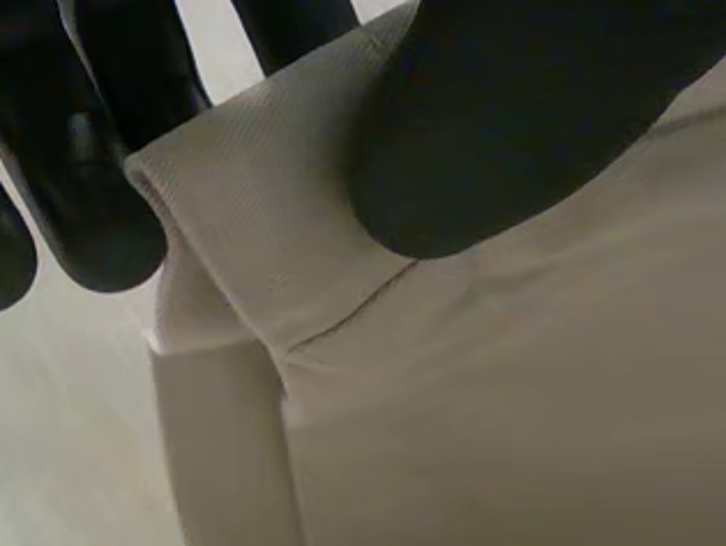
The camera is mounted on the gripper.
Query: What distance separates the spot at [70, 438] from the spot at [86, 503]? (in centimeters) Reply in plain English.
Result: I'd say 4.9 centimetres.
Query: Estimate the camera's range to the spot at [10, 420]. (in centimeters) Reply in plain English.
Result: Depth: 62.8 centimetres.
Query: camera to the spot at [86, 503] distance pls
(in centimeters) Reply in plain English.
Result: Roughly 59.7 centimetres from the viewpoint.
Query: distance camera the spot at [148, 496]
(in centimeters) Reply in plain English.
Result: Estimated at 59.0 centimetres.
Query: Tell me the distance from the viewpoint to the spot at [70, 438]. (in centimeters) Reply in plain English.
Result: I'd estimate 61.7 centimetres.
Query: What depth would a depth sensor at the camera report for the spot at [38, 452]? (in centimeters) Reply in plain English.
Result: Depth: 61.6 centimetres.
